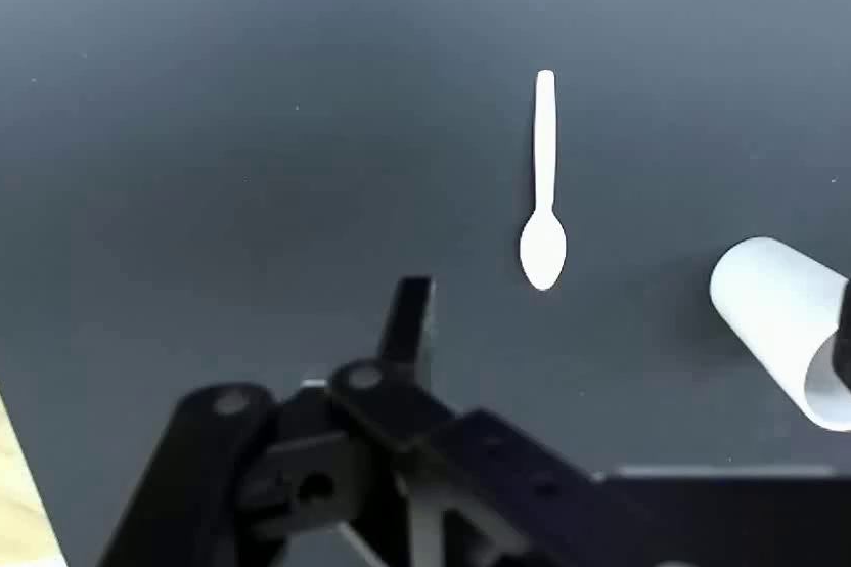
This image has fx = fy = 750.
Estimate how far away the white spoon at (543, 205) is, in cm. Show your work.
Physical span ≈ 15.2 cm
Opposite edges: (543, 70), (543, 290)
Span in the image = 290 - 70 = 220 px
Distance = focal length * physical span / span in the image = 750 * 15.2 / 220 = 51.8 cm
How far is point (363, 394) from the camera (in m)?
0.111
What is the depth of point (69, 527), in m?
0.515
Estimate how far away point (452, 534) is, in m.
0.099
